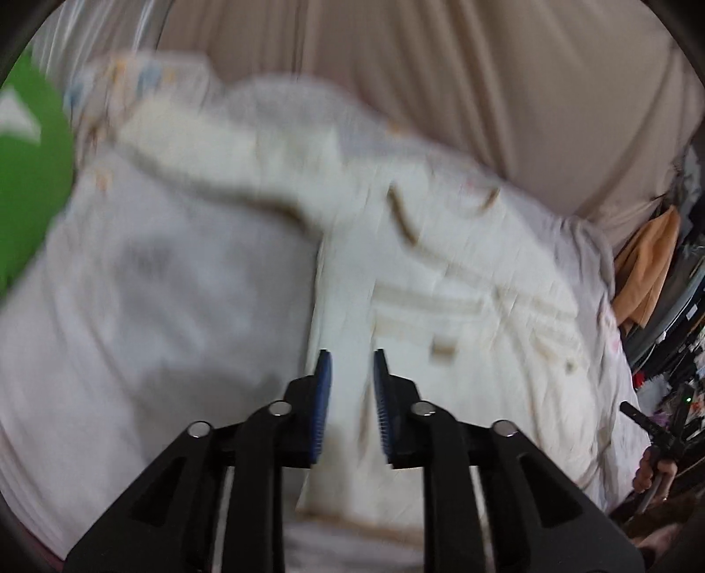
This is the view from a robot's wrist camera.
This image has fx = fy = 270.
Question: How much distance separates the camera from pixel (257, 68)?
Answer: 44.7 cm

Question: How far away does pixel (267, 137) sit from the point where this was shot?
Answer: 40.2 cm

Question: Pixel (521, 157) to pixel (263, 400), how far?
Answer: 78.5 cm

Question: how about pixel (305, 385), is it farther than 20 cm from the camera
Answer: no

